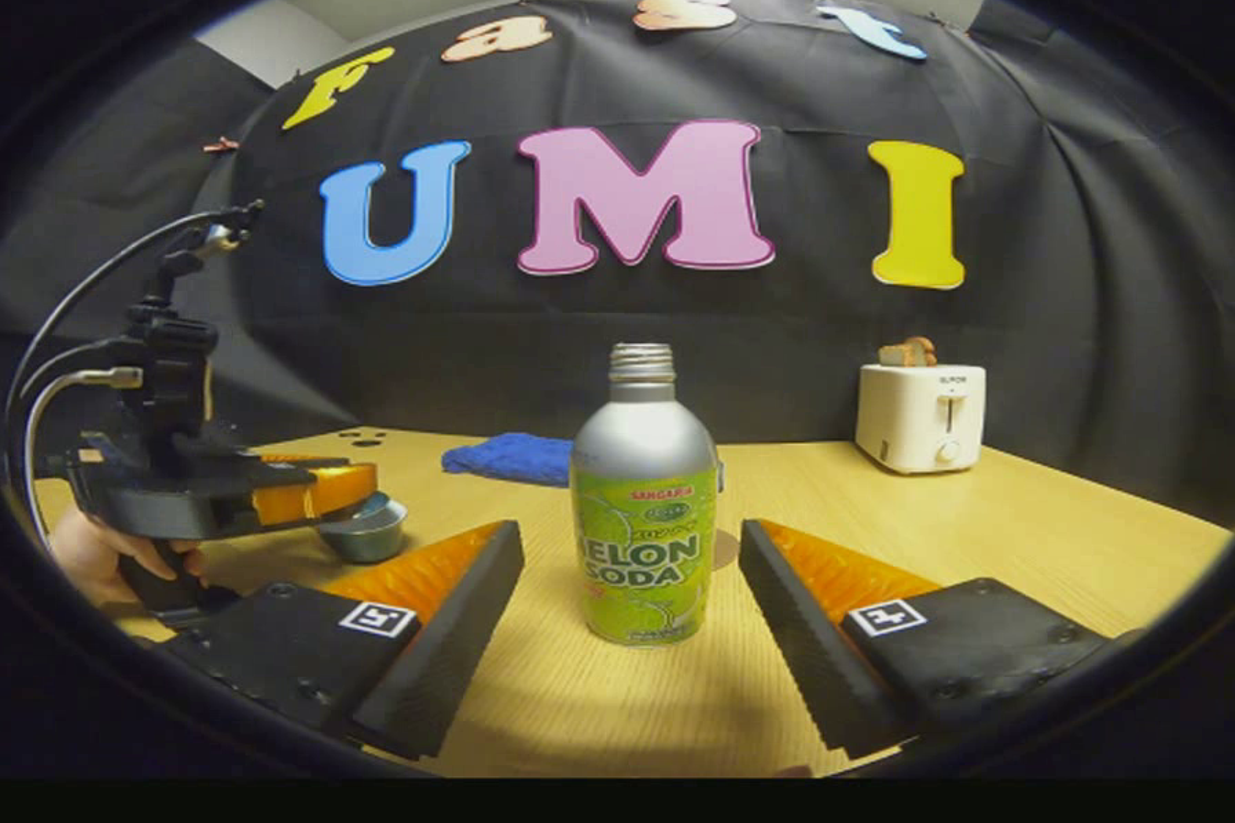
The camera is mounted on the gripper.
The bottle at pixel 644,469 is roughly 6.5 centimetres across.
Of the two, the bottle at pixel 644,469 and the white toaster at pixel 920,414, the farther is the white toaster.
